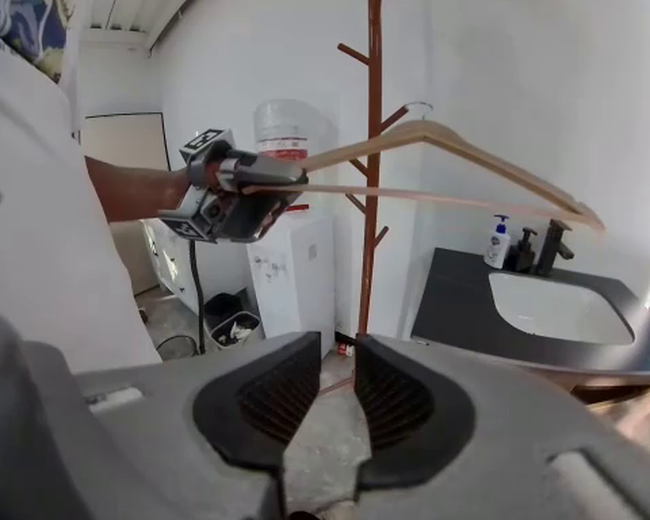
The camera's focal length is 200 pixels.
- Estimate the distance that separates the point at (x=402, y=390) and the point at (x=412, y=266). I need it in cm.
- 82.4 cm
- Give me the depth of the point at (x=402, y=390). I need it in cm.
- 7.3 cm
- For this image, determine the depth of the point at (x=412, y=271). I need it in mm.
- 834 mm
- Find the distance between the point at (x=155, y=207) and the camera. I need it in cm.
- 22.5 cm
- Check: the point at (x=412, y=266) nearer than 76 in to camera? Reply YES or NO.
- YES
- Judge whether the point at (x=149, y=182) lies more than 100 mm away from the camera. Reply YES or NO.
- YES
